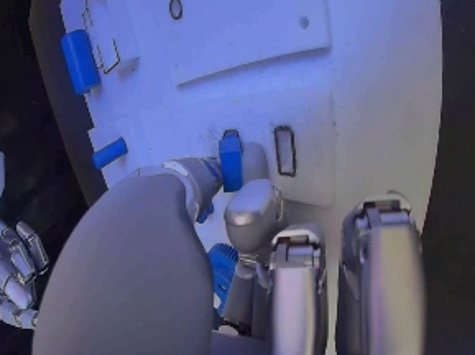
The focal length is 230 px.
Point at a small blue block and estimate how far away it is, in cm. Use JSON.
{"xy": [76, 46], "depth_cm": 19.7}
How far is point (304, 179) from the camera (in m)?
0.119
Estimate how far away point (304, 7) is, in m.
0.081
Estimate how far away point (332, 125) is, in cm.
10.1
